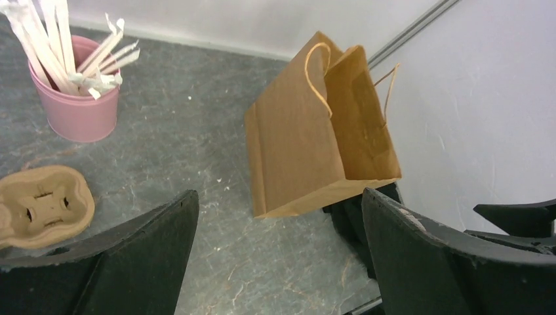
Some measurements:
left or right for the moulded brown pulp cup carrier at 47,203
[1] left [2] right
1
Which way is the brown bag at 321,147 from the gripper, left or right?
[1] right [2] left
1
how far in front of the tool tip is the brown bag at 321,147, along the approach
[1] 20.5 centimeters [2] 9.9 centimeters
1
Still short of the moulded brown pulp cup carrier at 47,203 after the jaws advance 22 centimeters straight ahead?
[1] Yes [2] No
2
